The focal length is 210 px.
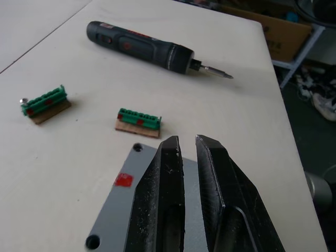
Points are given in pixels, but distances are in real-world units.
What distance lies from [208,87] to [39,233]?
0.858 feet

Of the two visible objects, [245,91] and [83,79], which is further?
[245,91]

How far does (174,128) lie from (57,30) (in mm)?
269

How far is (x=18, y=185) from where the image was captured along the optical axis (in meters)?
0.18

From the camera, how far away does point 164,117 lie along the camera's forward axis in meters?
0.26

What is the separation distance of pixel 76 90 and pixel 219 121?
0.19m

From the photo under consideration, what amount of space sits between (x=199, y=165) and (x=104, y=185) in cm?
13.2

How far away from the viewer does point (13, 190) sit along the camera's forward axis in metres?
0.17

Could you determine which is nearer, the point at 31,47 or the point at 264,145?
the point at 264,145

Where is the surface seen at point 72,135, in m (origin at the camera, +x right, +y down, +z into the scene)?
(-0.102, 0.011, 0.220)

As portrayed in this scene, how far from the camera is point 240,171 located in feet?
0.24

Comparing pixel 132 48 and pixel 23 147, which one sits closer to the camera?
pixel 23 147

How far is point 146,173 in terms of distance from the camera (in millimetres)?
74

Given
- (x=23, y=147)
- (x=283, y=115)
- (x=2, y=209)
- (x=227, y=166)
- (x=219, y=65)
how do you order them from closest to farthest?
(x=227, y=166) < (x=2, y=209) < (x=23, y=147) < (x=283, y=115) < (x=219, y=65)

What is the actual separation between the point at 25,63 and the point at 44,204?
0.677 ft

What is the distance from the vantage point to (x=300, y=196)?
216mm

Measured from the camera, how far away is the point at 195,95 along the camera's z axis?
293mm

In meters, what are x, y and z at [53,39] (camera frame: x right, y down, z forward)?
(-0.182, -0.134, 0.323)

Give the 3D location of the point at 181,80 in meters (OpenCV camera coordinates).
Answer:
(0.020, -0.067, 0.310)

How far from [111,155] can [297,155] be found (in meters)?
0.22

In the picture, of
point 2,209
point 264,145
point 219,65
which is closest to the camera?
point 2,209

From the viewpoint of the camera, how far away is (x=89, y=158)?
0.21 meters

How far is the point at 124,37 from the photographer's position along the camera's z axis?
0.30 metres
